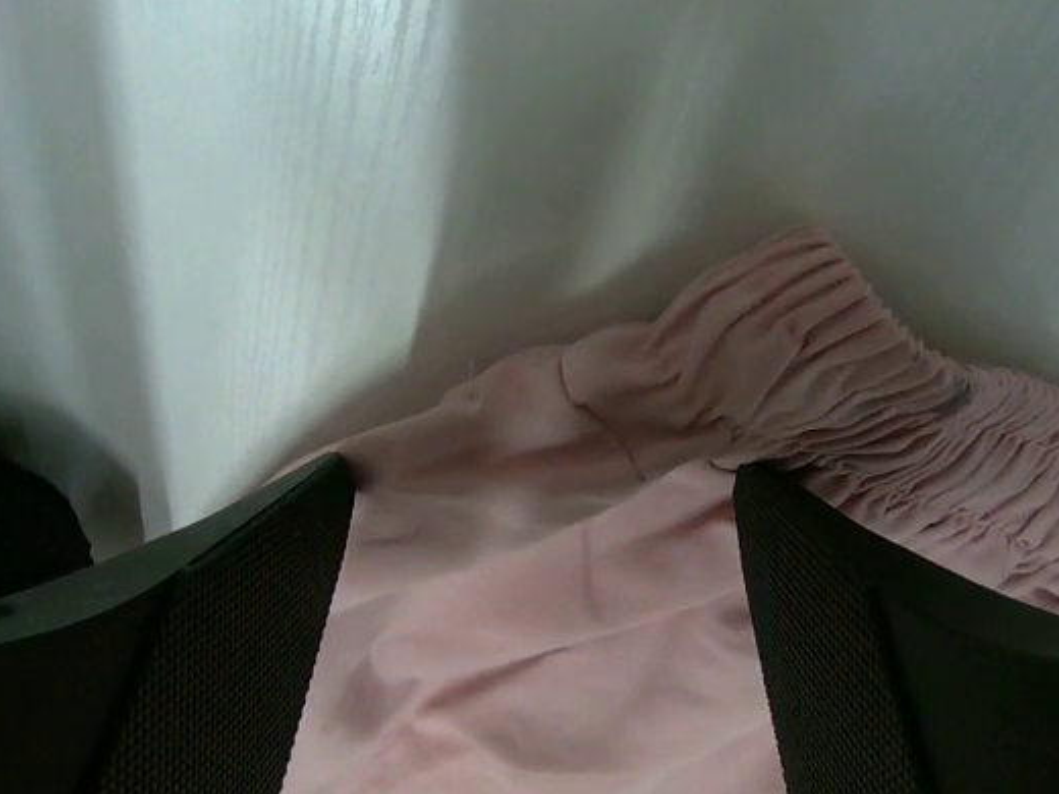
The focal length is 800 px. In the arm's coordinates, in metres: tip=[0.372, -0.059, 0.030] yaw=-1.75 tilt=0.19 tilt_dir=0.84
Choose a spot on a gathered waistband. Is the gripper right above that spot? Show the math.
Gathered waistband: pixel (880, 391)
Spot straight below the gripper: (541, 473)
Error right in the picture ≈ 0.055 m
Error up in the picture ≈ 0.026 m
Picture right, in the arm's axes = (cos(yaw), sin(yaw)) = (cos(-1.75), sin(-1.75)) = (-0.178, -0.984)
Picture up, in the arm's axes = (-sin(yaw), cos(yaw)) = (0.984, -0.178)
Move = error right × picture right + error up × picture up = 0.055 × (-0.178, -0.984) + 0.026 × (0.984, -0.178) = (0.016, -0.059) m
Target = tip + move = (0.372, -0.059) + (0.016, -0.059) = (0.388, -0.118) m
Length of the move = √(0.016² + (-0.059)²) = 0.061 m
Lined up (within 0.02 m)? 0.061 ≥ 0.02, so no
